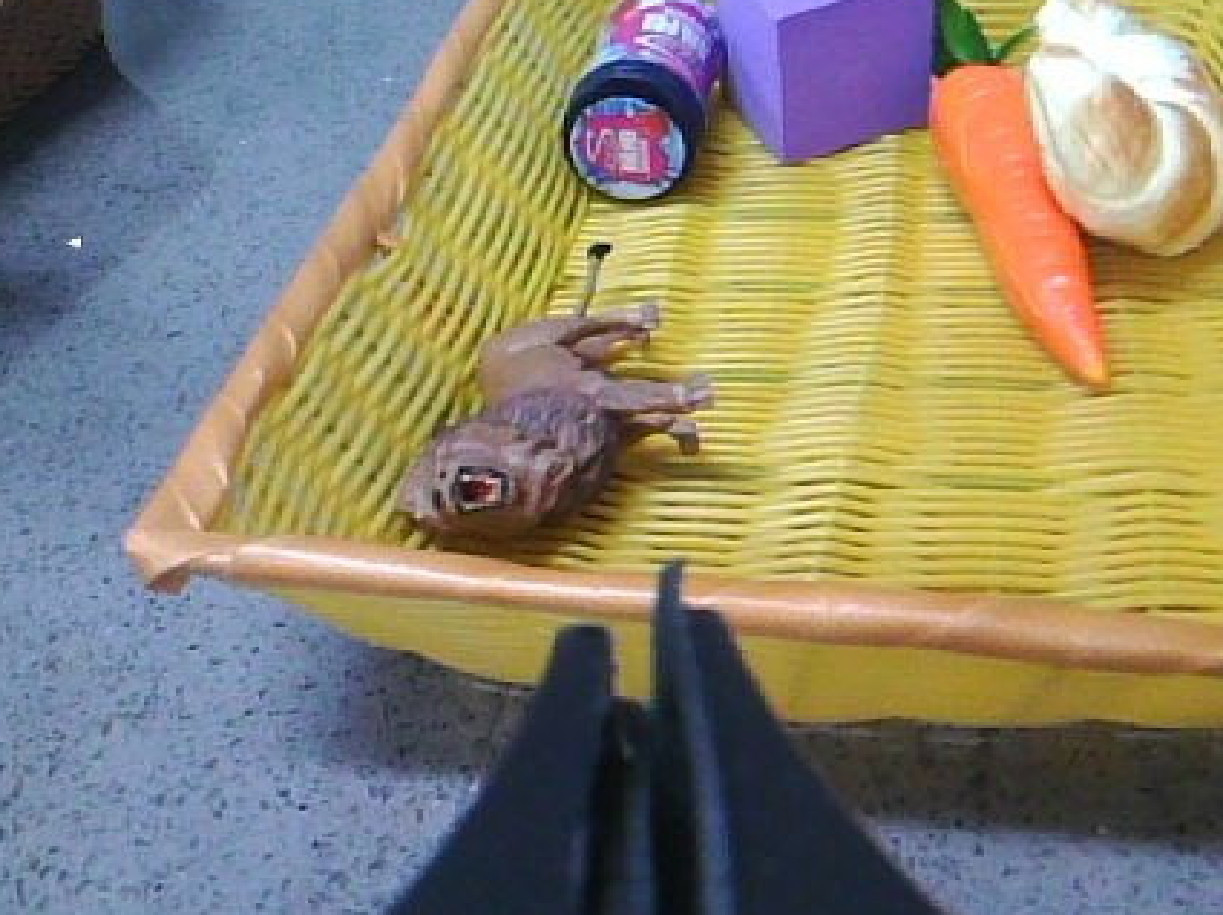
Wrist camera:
From the lens, the brown animal toy at pixel [542, 433] is about 13.4 inches away.
The physical width of the carrot comes out to 1.1 inches.
In this photo, of the shell-like toy at pixel [1132, 116] and the purple block, the more distant one is the purple block.
In this photo, of the small patterned tape roll and the yellow basket, the one closer to the camera is the yellow basket.
